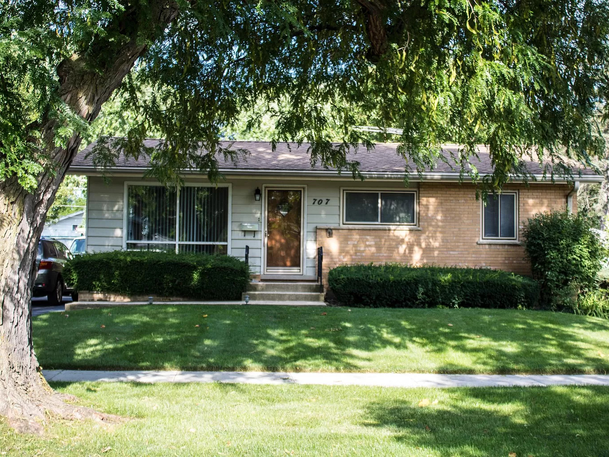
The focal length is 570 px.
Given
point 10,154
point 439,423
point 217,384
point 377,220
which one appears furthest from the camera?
point 377,220

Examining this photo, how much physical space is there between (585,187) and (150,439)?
3417cm

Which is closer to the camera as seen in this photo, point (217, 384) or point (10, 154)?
point (10, 154)

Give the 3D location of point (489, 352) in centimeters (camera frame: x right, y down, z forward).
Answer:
(281, 188, 863)

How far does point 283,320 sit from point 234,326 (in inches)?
39.3

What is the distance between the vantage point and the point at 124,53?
17.4ft

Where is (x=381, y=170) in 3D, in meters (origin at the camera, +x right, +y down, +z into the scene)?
(1.89, -1.42, 13.98)

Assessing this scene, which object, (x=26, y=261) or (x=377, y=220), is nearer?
(x=26, y=261)

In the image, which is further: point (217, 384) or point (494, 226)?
point (494, 226)

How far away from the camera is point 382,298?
12394 millimetres

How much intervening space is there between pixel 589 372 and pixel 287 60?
639 centimetres

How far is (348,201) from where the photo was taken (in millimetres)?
14640

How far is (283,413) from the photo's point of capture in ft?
18.2

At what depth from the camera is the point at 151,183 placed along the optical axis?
1433cm

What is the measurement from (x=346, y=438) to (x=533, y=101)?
4732mm

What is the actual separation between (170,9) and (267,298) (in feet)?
26.6

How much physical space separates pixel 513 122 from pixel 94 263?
9.68m

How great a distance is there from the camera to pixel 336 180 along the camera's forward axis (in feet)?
47.1

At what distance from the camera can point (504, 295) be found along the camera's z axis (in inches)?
498

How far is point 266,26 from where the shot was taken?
8231 millimetres

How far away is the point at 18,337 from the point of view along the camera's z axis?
485 cm

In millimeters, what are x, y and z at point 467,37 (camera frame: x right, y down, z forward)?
(1904, -2223, 6638)

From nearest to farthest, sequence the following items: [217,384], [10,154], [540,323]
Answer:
1. [10,154]
2. [217,384]
3. [540,323]
